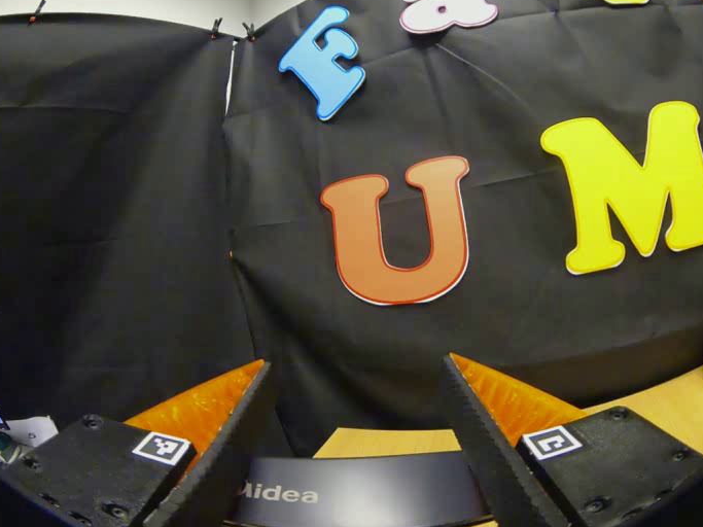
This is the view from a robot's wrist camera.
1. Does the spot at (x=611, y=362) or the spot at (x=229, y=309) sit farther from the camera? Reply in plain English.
Comparing the spot at (x=229, y=309) and the spot at (x=611, y=362), the more distant object is the spot at (x=229, y=309).
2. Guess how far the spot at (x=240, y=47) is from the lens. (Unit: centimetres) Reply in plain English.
The spot at (x=240, y=47) appears at a camera distance of 77.3 cm.
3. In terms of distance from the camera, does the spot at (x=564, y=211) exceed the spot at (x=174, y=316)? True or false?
False.
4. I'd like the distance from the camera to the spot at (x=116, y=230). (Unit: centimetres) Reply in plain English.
Along the camera's viewing axis, the spot at (x=116, y=230) is 58.9 cm out.
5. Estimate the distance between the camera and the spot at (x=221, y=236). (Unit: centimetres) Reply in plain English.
The range from the camera to the spot at (x=221, y=236) is 74.8 cm.
